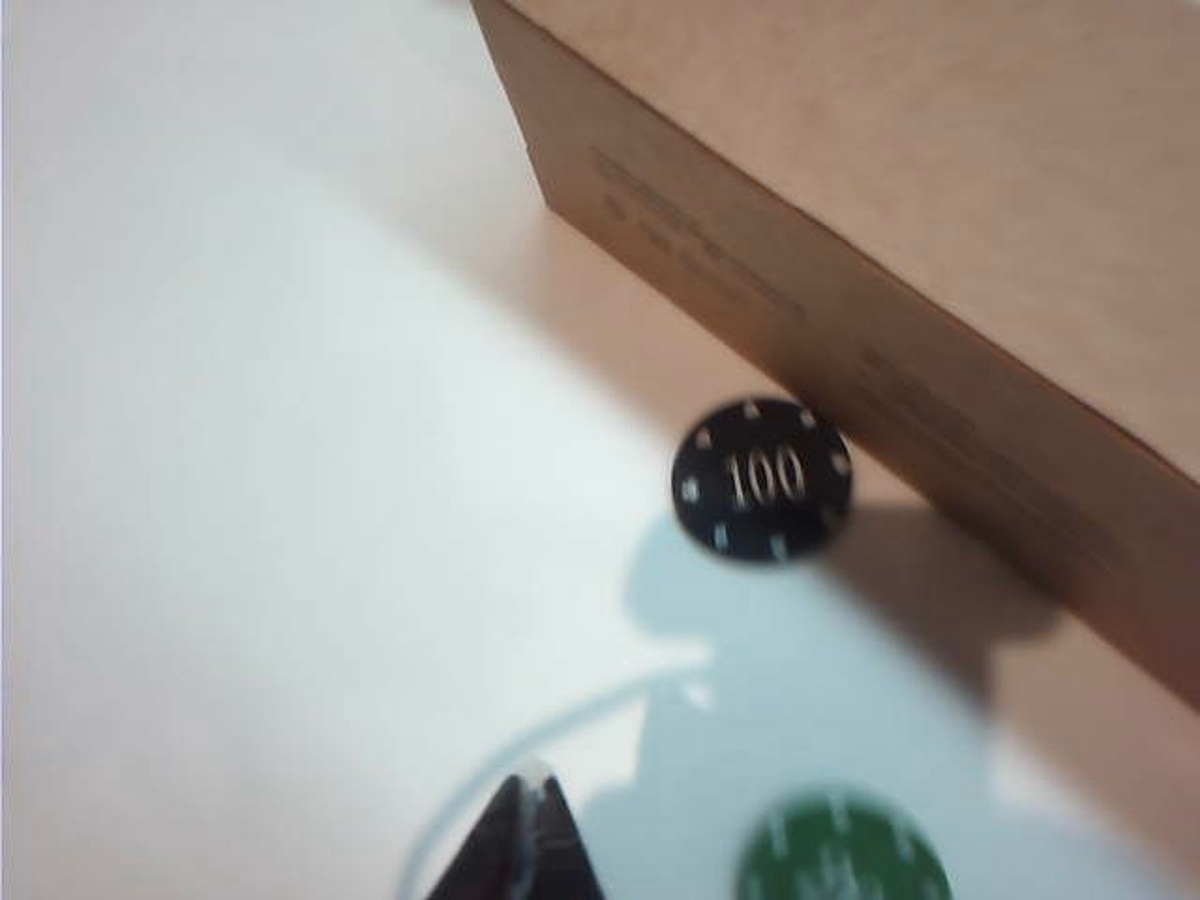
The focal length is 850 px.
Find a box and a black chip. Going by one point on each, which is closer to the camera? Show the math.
Box: at (927, 205), depth ≈ 12.4 cm
Black chip: at (760, 473), depth ≈ 18.6 cm
Depths: 12.4 < 18.6
Answer: box
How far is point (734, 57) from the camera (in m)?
0.138
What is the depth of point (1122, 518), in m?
0.126
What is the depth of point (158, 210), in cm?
24.1
